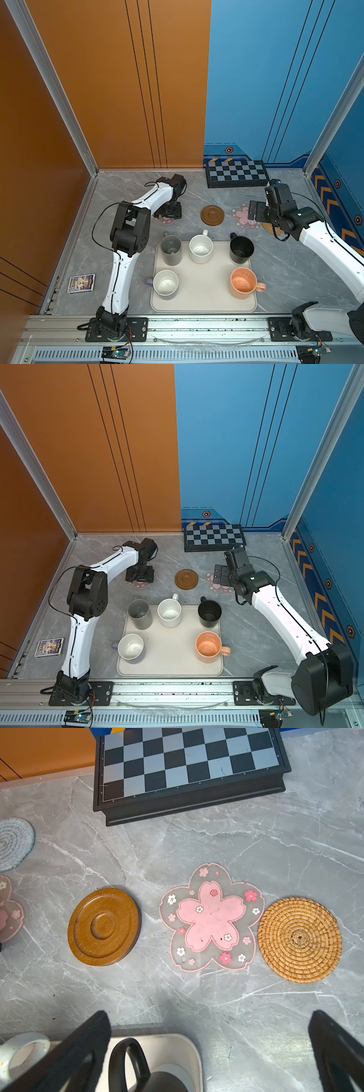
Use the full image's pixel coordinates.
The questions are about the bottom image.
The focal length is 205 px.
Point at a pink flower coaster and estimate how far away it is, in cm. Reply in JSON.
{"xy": [211, 917], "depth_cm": 29.8}
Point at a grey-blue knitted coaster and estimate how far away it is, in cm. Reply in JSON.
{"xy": [5, 844], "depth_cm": 36.9}
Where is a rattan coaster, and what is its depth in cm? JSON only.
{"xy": [300, 939], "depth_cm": 27.4}
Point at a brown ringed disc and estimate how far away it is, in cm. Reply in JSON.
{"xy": [104, 926], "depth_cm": 30.8}
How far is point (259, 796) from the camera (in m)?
0.347
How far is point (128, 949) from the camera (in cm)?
29.0
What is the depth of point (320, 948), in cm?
26.7
